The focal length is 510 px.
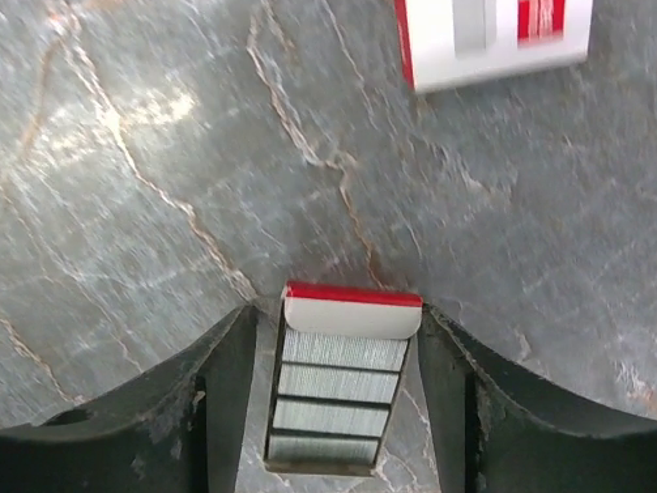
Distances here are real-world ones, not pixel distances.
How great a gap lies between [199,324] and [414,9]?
104 mm

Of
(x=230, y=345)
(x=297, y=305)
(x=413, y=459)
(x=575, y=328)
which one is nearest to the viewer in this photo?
(x=230, y=345)

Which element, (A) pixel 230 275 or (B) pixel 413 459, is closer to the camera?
(A) pixel 230 275

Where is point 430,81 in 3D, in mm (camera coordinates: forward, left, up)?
(113, -23, 36)

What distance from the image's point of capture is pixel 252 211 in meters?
0.137

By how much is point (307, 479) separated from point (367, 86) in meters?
0.142

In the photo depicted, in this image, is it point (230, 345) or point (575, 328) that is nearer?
point (230, 345)

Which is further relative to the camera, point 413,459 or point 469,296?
point 413,459

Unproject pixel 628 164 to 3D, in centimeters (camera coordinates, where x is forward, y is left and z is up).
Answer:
(13.5, -8.1, 2.2)

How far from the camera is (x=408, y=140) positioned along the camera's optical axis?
130 mm

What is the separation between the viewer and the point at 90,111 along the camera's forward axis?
12.3cm

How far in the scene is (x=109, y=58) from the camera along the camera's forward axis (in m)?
0.118

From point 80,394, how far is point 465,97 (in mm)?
147

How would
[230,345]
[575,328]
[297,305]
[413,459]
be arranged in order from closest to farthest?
[230,345] → [297,305] → [575,328] → [413,459]

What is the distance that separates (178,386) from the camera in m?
0.090

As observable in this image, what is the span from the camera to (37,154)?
5.03 inches

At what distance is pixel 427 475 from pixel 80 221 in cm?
15.0

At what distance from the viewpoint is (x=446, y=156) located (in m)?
0.132

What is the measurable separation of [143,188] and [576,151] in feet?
0.373

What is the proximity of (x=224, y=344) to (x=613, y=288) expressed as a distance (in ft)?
0.387

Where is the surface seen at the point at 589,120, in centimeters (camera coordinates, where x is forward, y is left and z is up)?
(12.9, -6.7, 3.2)

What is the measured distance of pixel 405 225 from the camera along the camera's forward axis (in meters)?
0.141

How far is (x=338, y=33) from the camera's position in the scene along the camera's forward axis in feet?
0.385
